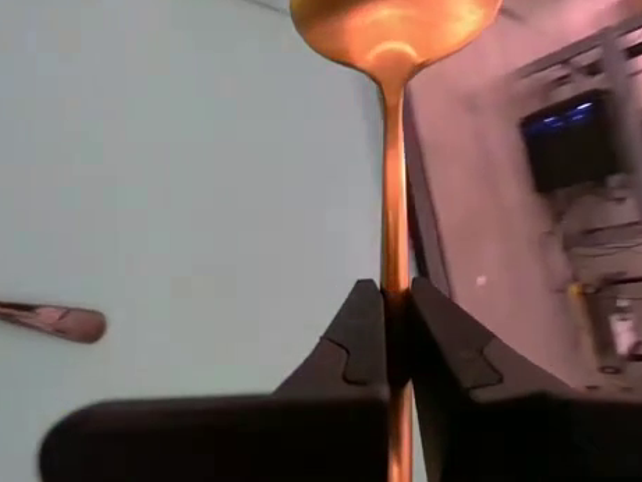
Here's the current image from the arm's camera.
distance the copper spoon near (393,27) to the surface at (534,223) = 8.7 feet
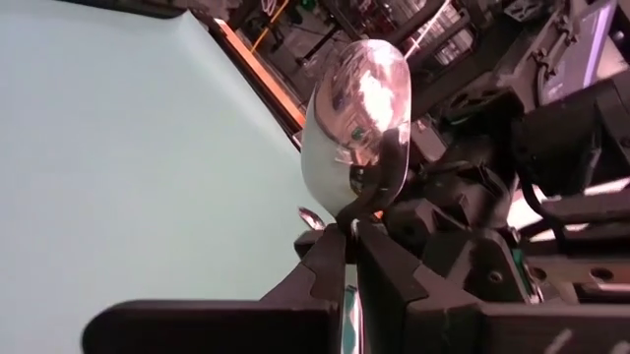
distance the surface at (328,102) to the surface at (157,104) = 1.1 feet
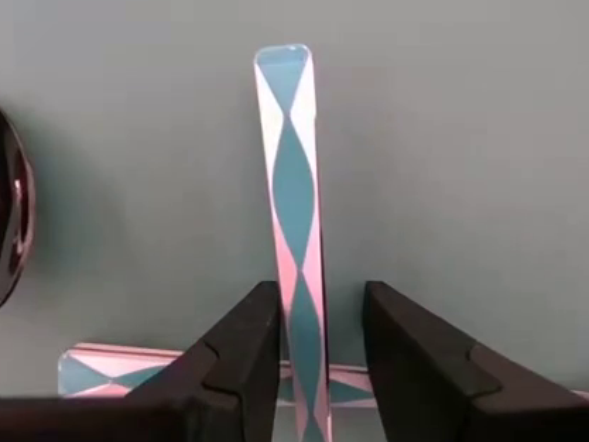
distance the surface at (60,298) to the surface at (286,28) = 0.3 feet
